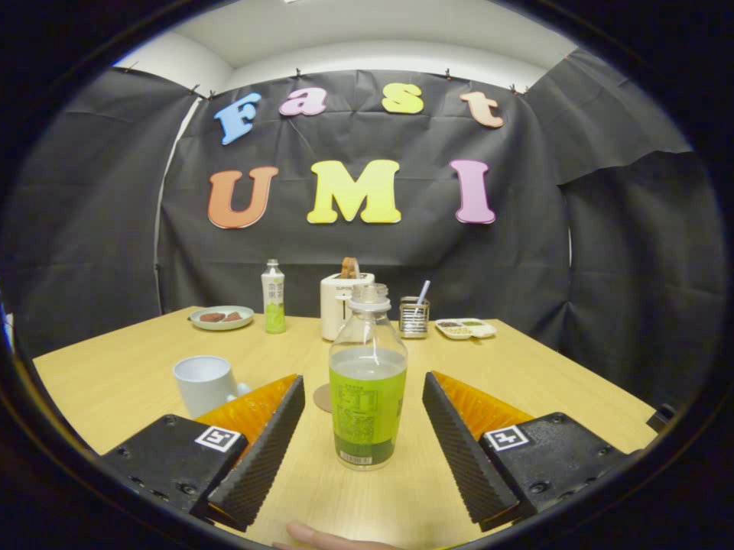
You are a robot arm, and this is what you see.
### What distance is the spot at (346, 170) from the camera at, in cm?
86.0 cm or so.

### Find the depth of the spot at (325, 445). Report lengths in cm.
Around 20.0 cm.

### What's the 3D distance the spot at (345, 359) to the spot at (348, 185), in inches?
My estimate is 32.8 in.

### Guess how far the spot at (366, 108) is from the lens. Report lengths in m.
I'd say 0.842 m.

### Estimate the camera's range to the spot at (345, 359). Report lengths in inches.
Approximately 6.3 in.

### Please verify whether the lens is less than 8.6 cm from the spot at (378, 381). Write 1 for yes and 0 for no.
0

